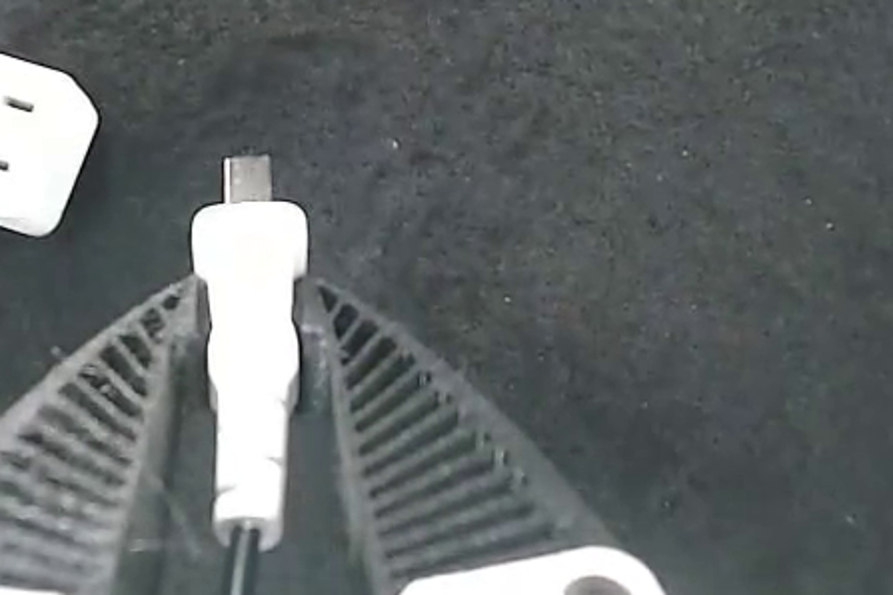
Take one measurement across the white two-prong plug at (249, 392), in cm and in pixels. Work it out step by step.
Actual size ≈ 4.4 cm
Endpoints: (249, 202), (249, 528)
Size in pixels = 528 − 202 = 326 px
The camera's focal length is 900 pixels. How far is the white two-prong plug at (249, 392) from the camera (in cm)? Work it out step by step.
Depth = focal length × actual size ÷ size in pixels = 900 × 4.4 ÷ 326 = 12.1 cm
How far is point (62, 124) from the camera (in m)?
0.171
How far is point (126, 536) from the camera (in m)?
0.085
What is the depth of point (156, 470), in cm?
9.6
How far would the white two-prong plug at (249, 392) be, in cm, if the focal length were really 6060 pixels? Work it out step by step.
Depth = focal length × actual size ÷ size in pixels = 6060 × 4.4 ÷ 326 = 81.8 cm
